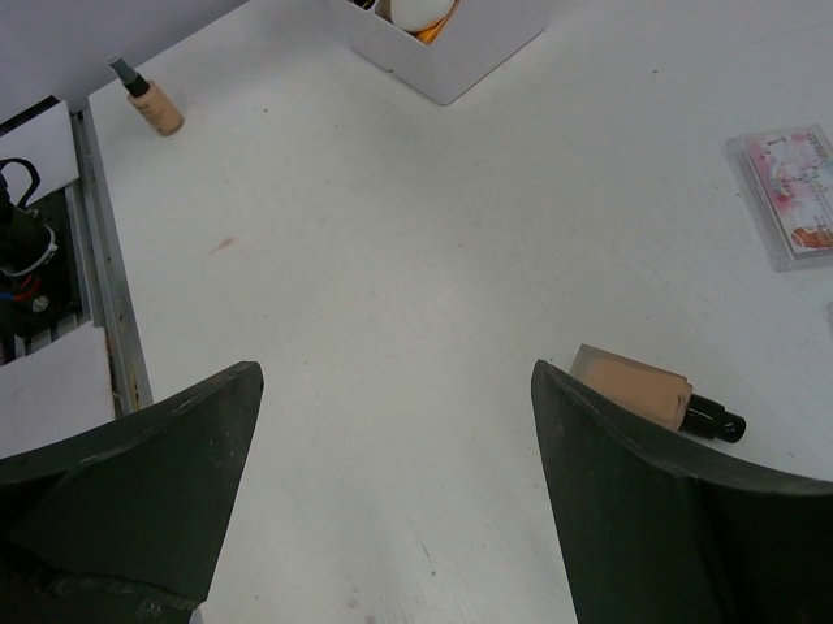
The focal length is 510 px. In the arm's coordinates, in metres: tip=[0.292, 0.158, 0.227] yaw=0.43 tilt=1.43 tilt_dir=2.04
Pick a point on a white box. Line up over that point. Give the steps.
White box: pixel (484, 31)
Where the gripper would land: (483, 508)
Error right in the picture ≈ 0.033 m
Error up in the picture ≈ 0.406 m
Picture right, in the arm's axes = (cos(yaw), sin(yaw)) = (cos(0.43), sin(0.43)) = (0.909, 0.417)
Picture up, in the arm's axes = (-sin(yaw), cos(yaw)) = (-0.417, 0.909)
Move = error right × picture right + error up × picture up = 0.033 × (0.909, 0.417) + 0.406 × (-0.417, 0.909) = (-0.139, 0.383) m
New position = tip + move = (0.292, 0.158) + (-0.139, 0.383) = (0.153, 0.541) m
Distance to move = √((-0.139)² + 0.383²) = 0.407 m
Already lined up (within 0.02 m)? 0.407 ≥ 0.02, so no
